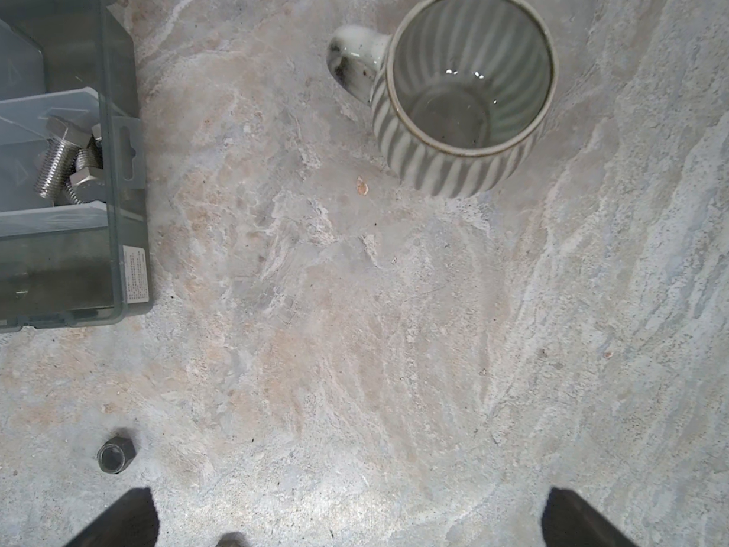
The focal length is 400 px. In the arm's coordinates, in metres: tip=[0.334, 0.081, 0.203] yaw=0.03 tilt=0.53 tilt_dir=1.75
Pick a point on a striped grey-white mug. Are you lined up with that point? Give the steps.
Striped grey-white mug: at (463, 87)
Where the gripper would land: (365, 377)
Gap right in the image ~ 0.066 m
Gap up in the image ~ 0.181 m
Image right, in the arm's axes = (cos(yaw), sin(yaw)) = (cos(0.03), sin(0.03)) = (1.000, 0.030)
Image up, in the arm's axes = (-sin(yaw), cos(yaw)) = (-0.030, 1.000)
Move = gap right * image right + gap up * image up = 0.066 * (1.000, 0.030) + 0.181 * (-0.030, 1.000) = (0.061, 0.183) m
New position = tip + move = (0.334, 0.081) + (0.061, 0.183) = (0.395, 0.264) m
Distance to move = sqrt(0.061**2 + 0.183**2) = 0.193 m
Lined up (within 0.02 m)? 0.193 >= 0.02, so no
